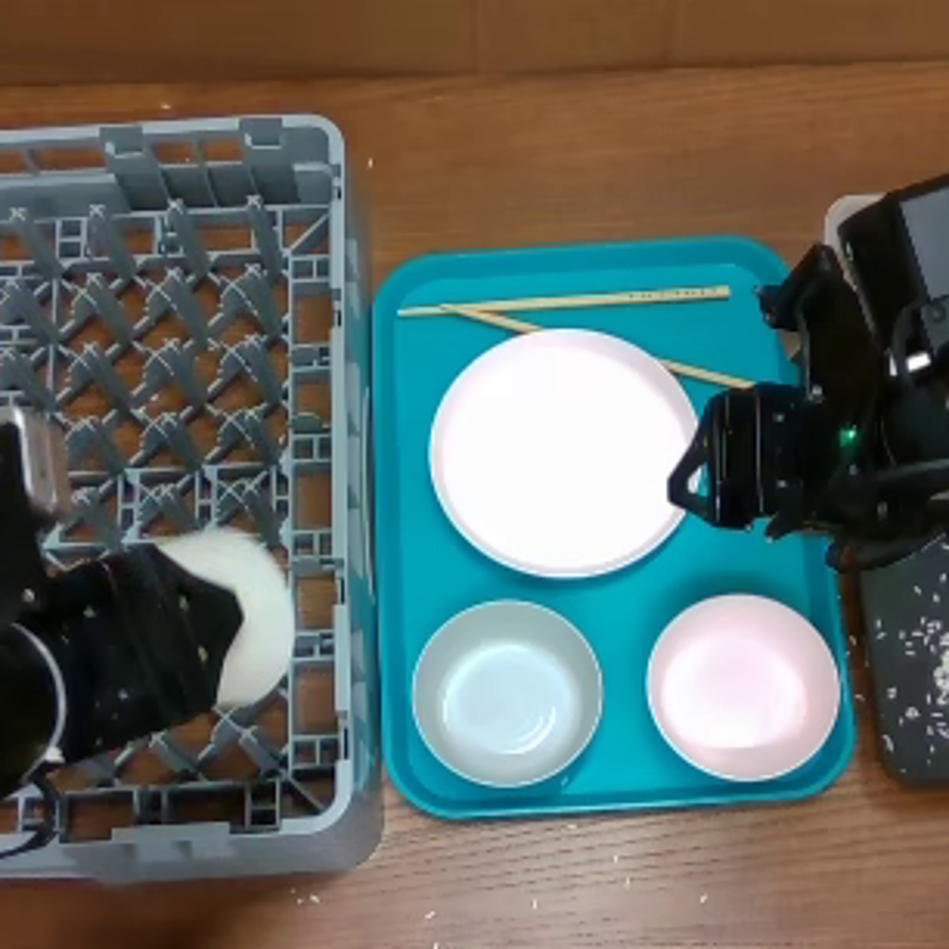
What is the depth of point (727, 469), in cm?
67.7
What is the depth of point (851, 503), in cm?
66.1
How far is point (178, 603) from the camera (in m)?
0.574
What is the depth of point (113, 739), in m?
0.517
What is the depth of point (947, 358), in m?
0.540
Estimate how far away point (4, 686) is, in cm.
47.0
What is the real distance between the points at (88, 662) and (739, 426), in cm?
32.9
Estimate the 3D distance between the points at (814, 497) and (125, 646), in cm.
33.1
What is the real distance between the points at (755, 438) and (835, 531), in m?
0.066
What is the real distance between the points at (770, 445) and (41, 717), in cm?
35.1
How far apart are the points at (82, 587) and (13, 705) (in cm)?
5.8
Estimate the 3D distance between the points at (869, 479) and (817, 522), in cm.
4.0
